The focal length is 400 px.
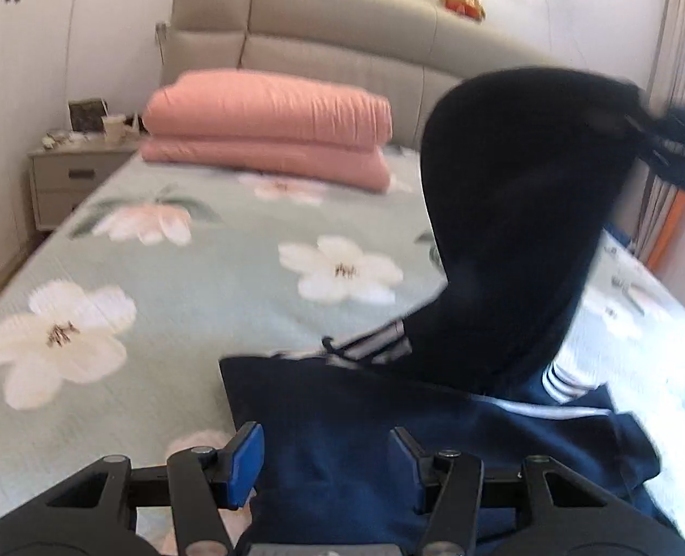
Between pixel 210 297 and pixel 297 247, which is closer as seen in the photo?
pixel 210 297

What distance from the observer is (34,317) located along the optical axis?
36.4cm

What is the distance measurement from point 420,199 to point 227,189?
479mm

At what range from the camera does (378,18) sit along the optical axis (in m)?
1.242

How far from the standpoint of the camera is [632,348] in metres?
0.641

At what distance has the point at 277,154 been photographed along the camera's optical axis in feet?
2.930

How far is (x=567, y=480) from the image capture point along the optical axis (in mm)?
76

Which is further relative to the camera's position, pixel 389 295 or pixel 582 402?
pixel 389 295

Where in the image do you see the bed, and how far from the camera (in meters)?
(167,288), 0.467 meters

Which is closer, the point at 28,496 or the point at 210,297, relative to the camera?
the point at 28,496

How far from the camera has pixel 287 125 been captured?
0.876m

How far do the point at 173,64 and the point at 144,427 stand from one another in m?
1.365

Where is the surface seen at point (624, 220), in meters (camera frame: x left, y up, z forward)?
(-1.541, 0.373, 1.813)

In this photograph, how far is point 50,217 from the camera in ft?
4.076

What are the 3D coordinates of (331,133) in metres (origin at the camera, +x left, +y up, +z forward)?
(0.022, 0.340, 0.902)

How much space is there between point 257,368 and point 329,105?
0.726 m

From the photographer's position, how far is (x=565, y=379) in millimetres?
493

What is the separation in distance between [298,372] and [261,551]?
0.318 meters
